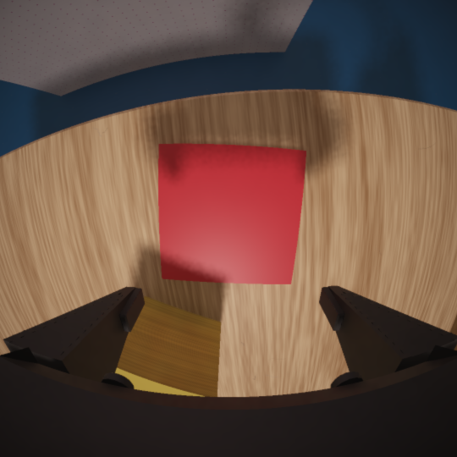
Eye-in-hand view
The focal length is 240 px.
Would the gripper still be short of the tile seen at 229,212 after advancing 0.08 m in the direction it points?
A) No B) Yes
A
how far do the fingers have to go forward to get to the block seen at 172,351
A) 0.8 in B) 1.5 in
A
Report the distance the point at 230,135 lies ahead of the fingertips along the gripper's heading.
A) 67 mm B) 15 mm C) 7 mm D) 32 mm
A
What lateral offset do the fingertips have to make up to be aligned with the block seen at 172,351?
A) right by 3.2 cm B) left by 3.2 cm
B
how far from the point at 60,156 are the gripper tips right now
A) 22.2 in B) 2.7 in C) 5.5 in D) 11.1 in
C
